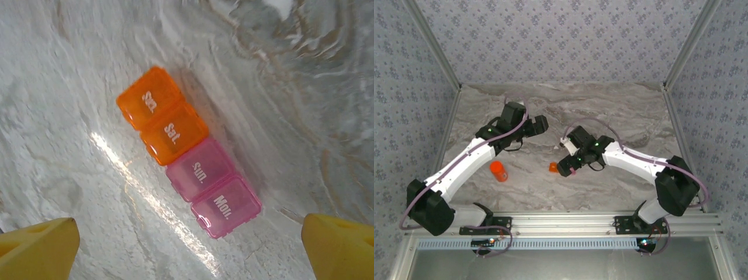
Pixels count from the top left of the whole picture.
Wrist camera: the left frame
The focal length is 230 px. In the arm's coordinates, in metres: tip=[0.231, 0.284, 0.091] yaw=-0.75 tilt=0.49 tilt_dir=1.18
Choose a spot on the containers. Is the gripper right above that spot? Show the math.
Containers: at (187, 149)
Where the gripper would land: (204, 196)
Error right in the picture ≈ -0.011 m
Error up in the picture ≈ 0.031 m
Picture right, in the arm's axes = (cos(yaw), sin(yaw)) = (cos(-0.75), sin(-0.75)) = (0.732, -0.682)
Picture up, in the arm's axes = (-sin(yaw), cos(yaw)) = (0.682, 0.732)
Move = error right * picture right + error up * picture up = -0.011 * (0.732, -0.682) + 0.031 * (0.682, 0.732) = (0.013, 0.030) m
New position = tip + move = (0.231, 0.284) + (0.013, 0.030) = (0.244, 0.314) m
Distance to move = sqrt(0.013^2 + 0.030^2) = 0.033 m
Lined up (within 0.02 m)? 0.033 >= 0.02, so no
